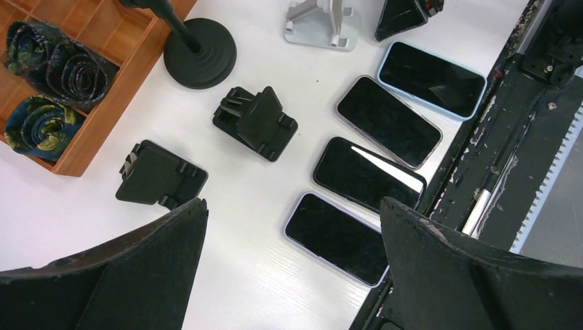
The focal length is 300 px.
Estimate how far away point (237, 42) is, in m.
0.463
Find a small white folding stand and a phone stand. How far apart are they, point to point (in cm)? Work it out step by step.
Small white folding stand: pixel (322, 25), depth: about 45.2 cm
Phone stand: pixel (249, 118), depth: about 34.3 cm
Gap in the image plane: about 18.5 cm
Depth gap = 45.2 - 34.3 = 10.9 cm
Total distance = sqrt(gap in the image plane^2 + depth gap^2) = sqrt(18.5^2 + 10.9^2) = 21.5 cm
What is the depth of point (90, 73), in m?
0.416
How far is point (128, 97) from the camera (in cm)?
44.9
